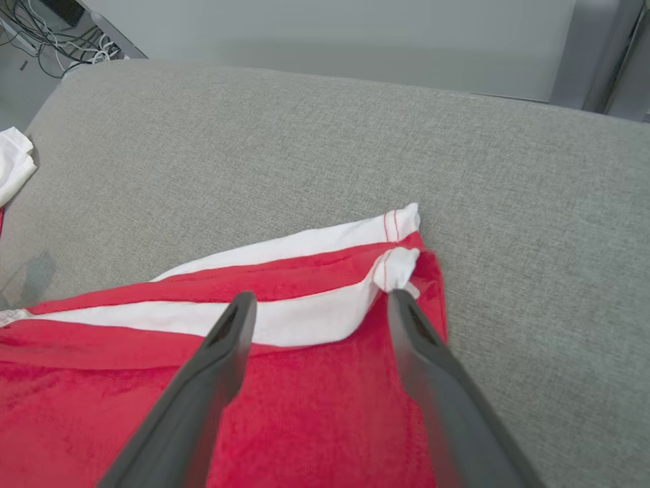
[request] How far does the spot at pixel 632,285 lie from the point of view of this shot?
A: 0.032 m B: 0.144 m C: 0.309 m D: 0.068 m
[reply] B
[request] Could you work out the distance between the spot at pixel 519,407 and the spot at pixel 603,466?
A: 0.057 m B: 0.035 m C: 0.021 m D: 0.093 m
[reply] B
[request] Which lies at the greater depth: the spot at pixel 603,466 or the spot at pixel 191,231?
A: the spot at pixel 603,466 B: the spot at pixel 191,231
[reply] B
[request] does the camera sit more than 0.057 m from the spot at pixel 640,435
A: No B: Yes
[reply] B
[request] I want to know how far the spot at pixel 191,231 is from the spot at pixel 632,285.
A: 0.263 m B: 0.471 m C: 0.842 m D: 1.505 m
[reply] A
